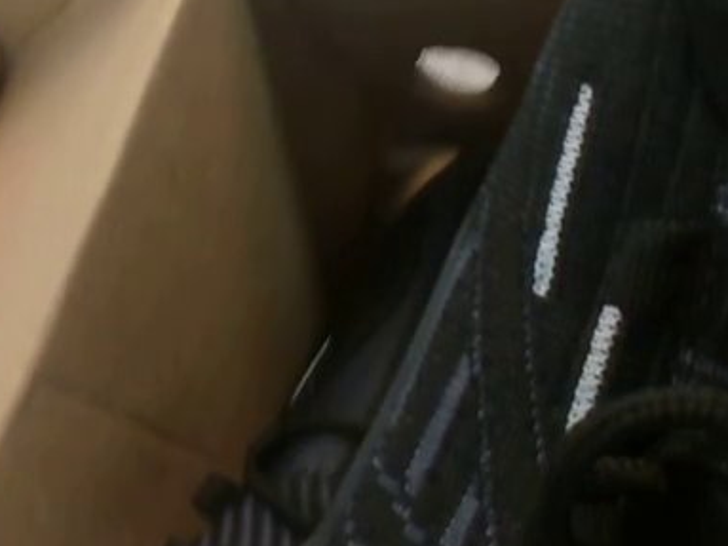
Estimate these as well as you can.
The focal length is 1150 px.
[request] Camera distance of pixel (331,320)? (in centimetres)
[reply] 35.1 cm
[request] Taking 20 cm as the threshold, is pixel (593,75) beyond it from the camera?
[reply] no
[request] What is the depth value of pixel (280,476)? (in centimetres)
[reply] 27.5 cm
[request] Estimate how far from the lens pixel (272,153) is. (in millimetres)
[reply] 315 mm
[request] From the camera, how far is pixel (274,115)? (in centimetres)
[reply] 31.3 cm
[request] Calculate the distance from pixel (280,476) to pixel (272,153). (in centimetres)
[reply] 9.1 cm
